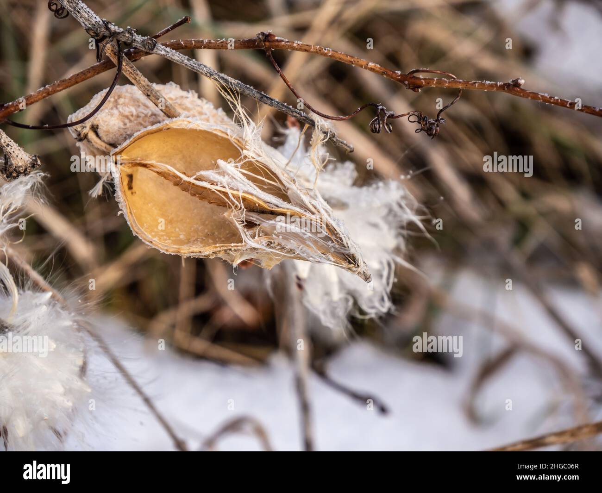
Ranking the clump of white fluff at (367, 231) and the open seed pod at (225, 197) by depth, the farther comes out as the clump of white fluff.
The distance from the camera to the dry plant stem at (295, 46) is 23.1 centimeters.
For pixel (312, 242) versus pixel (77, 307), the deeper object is pixel (77, 307).
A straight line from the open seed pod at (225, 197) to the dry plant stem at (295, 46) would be 4.9 centimeters long.
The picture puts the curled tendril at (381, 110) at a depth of 23.4 centimeters.
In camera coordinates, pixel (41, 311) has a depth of 26.2 centimeters.
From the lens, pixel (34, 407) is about 26.2 centimeters away.
